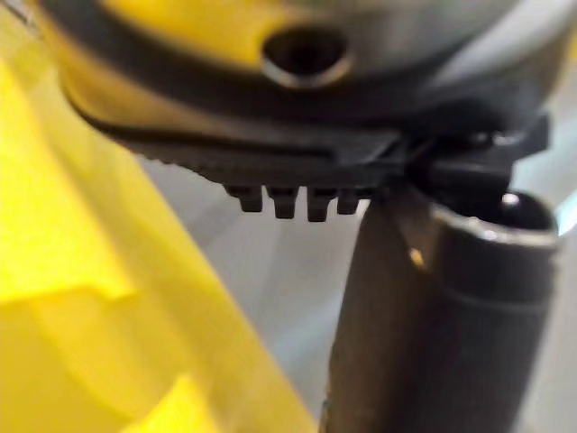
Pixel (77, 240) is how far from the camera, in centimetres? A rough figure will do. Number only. 19
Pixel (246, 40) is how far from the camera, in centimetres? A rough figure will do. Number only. 4
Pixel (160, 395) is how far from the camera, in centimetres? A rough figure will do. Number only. 17
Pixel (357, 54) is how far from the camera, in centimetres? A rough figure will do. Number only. 4
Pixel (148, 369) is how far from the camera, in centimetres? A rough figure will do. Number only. 17
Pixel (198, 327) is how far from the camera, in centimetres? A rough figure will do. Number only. 26
